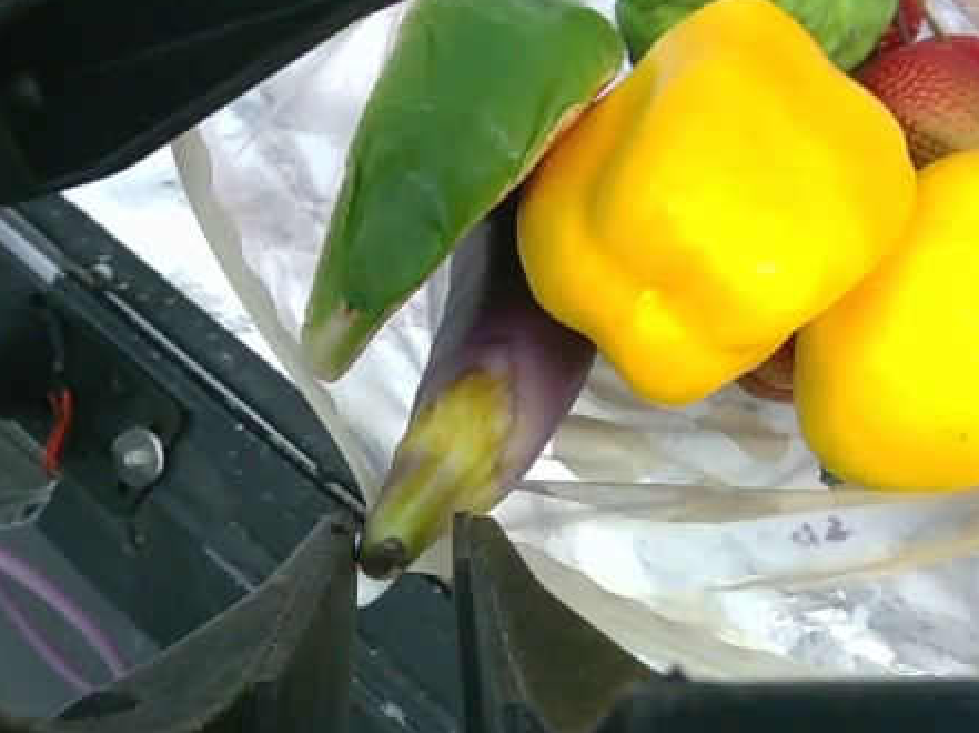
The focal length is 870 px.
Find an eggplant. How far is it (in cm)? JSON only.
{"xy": [471, 405], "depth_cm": 15.8}
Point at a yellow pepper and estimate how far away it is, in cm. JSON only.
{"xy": [715, 194], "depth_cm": 14.4}
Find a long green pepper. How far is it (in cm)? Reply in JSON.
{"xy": [438, 129], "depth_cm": 15.4}
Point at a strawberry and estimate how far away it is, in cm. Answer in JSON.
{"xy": [937, 94], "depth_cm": 20.3}
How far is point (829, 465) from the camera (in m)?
0.202
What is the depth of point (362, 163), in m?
0.155
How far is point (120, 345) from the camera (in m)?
0.440
